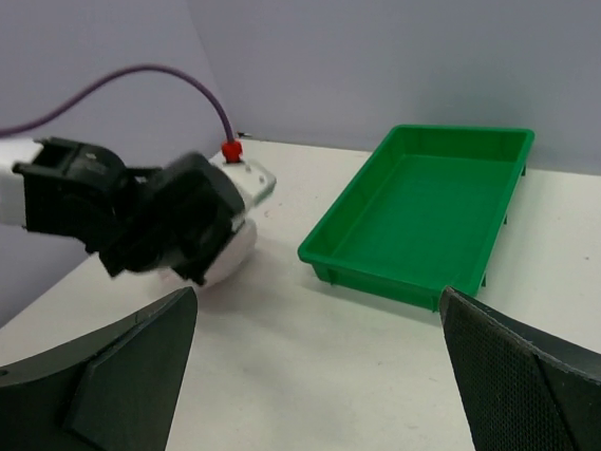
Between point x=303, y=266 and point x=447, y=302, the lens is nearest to point x=447, y=302.
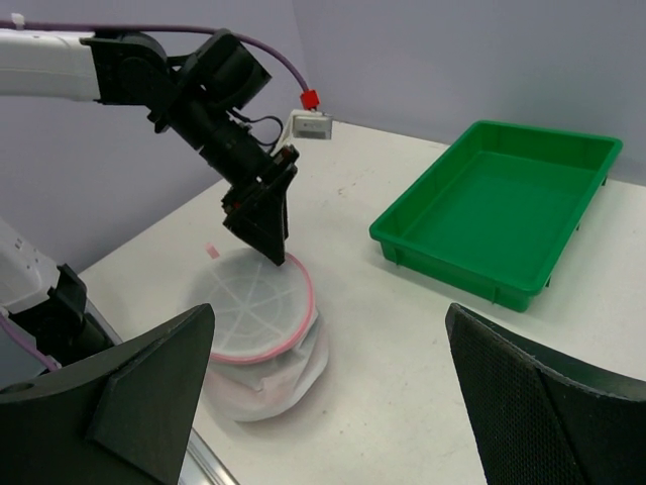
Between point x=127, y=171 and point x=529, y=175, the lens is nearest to point x=529, y=175.
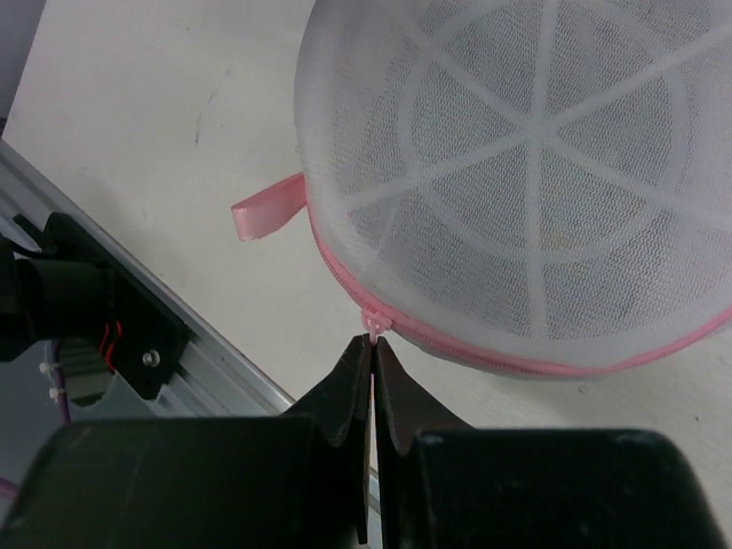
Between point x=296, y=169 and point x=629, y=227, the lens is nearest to point x=629, y=227.
